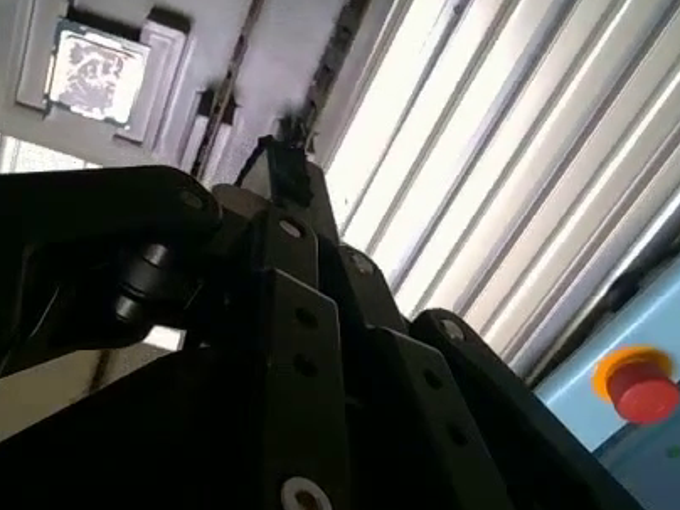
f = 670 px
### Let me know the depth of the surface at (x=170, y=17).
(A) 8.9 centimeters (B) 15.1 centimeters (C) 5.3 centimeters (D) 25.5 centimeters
(D)

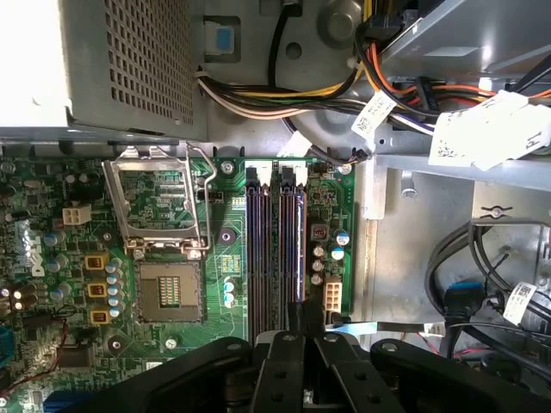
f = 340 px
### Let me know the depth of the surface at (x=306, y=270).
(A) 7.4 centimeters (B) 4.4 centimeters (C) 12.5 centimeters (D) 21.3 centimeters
(D)

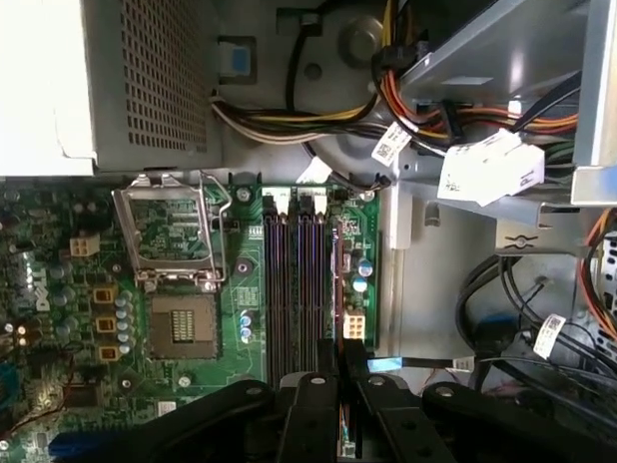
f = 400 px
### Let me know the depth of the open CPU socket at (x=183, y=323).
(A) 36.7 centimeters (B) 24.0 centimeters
(B)

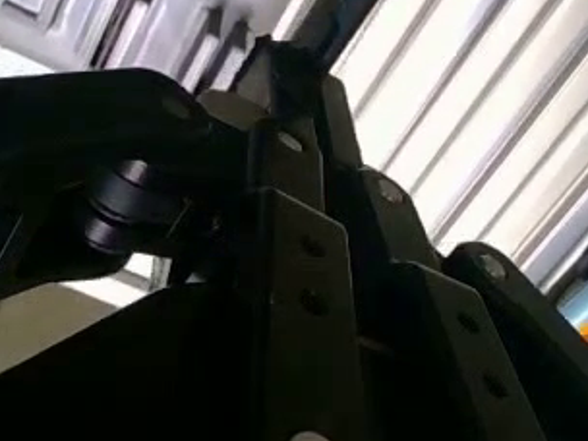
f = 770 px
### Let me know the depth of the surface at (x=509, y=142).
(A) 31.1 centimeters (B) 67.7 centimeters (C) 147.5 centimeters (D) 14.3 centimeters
(A)

